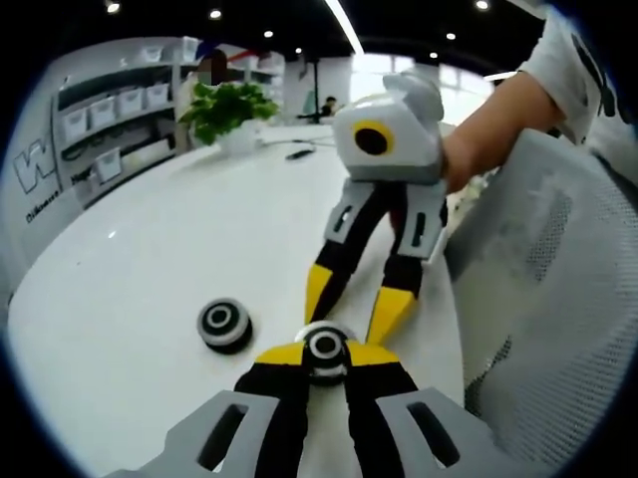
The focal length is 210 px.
Compute the depth of the point at 316,298 in camera coordinates.

about 15.0 centimeters

What depth does the camera see the point at 387,128 at?

about 11.2 centimeters

What's the straight distance from the point at 387,128 over to the point at 248,71?

about 369.3 centimeters

Need depth of the point at 293,232 from the camera.

about 26.1 centimeters

camera to the point at 330,284 distance pls

about 15.2 centimeters

What's the distance from my viewpoint to the point at 292,145?

about 75.9 centimeters

which is nearer, the point at 371,351 or the point at 248,71

the point at 371,351

